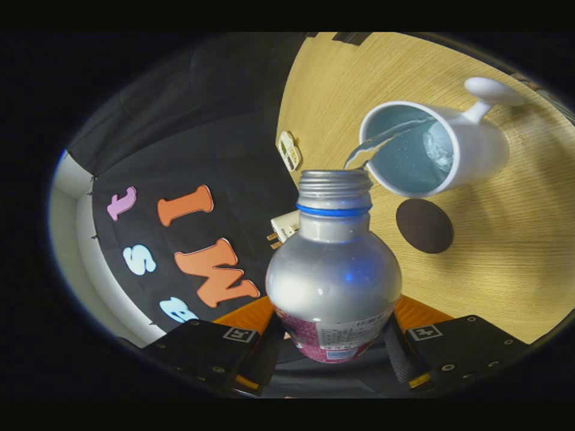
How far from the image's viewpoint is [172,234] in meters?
0.636

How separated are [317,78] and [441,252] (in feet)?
1.043

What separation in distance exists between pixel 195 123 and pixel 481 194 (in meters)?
0.828

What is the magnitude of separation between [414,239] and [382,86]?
19.9 cm

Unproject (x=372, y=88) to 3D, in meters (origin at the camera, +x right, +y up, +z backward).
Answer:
(0.080, 0.157, -0.152)

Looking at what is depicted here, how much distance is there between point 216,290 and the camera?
2.170 feet

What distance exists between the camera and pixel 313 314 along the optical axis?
73 millimetres

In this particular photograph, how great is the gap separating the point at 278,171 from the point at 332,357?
0.661 meters

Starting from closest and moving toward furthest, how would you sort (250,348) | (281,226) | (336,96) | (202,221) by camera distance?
(250,348) → (336,96) → (281,226) → (202,221)

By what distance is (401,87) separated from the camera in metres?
0.121

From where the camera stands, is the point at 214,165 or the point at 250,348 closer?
the point at 250,348

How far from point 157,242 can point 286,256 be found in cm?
74.3

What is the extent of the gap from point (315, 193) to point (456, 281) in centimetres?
20.0

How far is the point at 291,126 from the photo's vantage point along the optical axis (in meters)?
0.395

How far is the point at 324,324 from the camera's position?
0.072 metres

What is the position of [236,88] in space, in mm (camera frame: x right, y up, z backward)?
(-231, 563, -598)

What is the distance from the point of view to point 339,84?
0.192 m

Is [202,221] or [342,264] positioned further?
[202,221]

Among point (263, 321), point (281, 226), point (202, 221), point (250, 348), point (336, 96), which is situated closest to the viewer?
point (250, 348)

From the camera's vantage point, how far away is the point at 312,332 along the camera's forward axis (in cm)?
7.9

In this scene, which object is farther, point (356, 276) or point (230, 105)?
point (230, 105)

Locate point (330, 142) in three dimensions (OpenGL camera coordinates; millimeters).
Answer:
(63, 131, -281)

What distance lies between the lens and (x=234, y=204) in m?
0.672
